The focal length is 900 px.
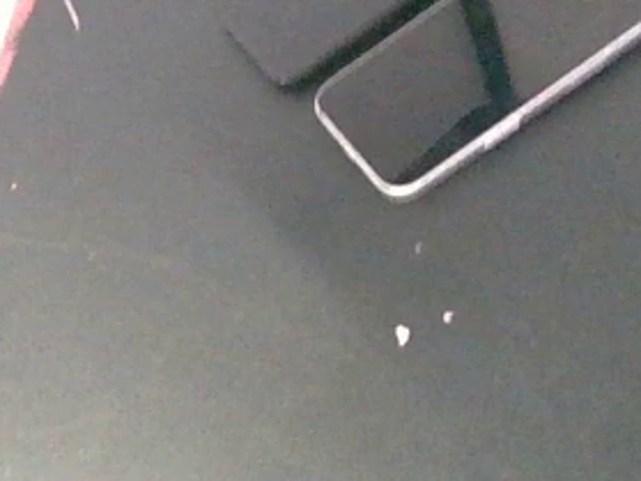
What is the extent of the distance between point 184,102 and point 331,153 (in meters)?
0.084

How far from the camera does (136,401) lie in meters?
0.354

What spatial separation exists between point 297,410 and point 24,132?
0.216 m

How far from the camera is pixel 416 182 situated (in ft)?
1.187

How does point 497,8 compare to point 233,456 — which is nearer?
point 233,456

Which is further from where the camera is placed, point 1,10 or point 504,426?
point 504,426

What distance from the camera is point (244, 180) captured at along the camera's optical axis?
1.289ft

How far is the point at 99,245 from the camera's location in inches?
15.63

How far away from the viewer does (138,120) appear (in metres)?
0.427

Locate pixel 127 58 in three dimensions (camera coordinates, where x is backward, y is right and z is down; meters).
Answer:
(-0.450, -0.098, -0.092)

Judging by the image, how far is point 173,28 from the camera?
1.479 ft

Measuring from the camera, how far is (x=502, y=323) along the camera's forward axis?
33.1cm

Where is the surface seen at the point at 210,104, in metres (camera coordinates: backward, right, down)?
(-0.419, -0.052, -0.064)

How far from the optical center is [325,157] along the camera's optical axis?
38.7 cm

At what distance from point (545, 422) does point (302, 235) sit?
0.120 m

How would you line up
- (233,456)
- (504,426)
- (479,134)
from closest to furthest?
(504,426), (233,456), (479,134)

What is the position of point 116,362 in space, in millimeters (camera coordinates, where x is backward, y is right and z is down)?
(-365, -84, 50)

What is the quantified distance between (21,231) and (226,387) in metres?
0.138

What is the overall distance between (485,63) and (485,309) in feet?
0.354

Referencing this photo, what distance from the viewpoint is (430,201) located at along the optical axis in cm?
36.3

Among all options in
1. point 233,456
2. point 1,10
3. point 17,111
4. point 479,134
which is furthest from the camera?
point 17,111

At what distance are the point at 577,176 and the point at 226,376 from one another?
0.506ft
